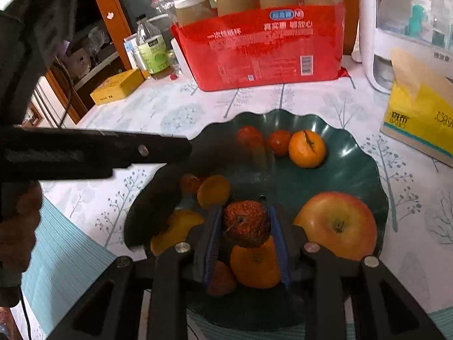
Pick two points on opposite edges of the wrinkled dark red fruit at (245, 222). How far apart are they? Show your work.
Physical size ≈ 2.9 cm
Opposite edges: (244, 200), (248, 248)
Size in pixels = √((248 - 244)² + (248 - 200)²) = 48 px
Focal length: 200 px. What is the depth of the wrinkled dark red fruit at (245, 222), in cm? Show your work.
Distance from the camera = focal length · physical size / size in pixels = 200 · 2.9 / 48 = 12.1 cm
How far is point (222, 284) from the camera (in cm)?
12.9
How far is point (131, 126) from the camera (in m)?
0.367
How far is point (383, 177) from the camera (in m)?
0.189
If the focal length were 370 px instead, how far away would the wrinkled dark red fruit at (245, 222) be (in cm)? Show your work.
Distance from the camera = focal length · physical size / size in pixels = 370 · 2.9 / 48 = 22.4 cm
